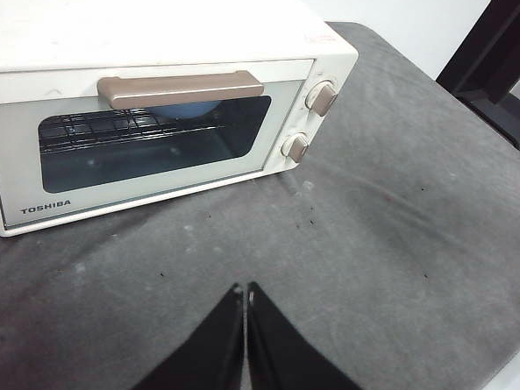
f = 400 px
horizontal and vertical gripper correction for the steamer at x=134, y=23 ... 9.0 centimetres to the left; 9.1 centimetres up
end effector to the steamer at x=134, y=23 axial ... 24.5 centimetres
